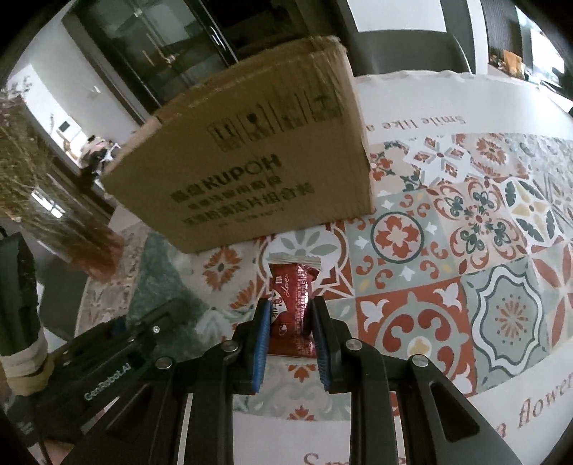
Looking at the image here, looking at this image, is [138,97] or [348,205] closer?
[348,205]

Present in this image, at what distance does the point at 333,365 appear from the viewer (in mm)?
70

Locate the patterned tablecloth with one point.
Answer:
(501, 322)

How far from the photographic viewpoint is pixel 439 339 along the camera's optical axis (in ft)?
0.42

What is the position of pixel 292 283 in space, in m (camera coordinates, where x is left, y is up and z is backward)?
(-0.001, -0.021, -0.119)

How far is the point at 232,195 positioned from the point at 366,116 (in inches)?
10.31

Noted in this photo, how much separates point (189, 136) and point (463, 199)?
251mm

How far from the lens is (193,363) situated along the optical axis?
7.4cm

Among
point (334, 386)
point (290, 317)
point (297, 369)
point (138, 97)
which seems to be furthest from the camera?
point (138, 97)

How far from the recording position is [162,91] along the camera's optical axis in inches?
42.65

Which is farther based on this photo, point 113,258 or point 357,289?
point 113,258

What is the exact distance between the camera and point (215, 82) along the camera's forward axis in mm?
200

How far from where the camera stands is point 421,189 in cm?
19.5

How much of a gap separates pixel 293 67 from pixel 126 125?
183.2cm

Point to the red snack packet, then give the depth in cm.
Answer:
(291,296), 11.6 cm

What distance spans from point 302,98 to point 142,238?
38.2cm

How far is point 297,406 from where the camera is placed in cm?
14.0

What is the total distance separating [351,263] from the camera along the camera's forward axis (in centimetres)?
18.7

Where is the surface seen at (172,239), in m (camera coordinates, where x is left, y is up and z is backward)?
(0.139, 0.007, -0.235)
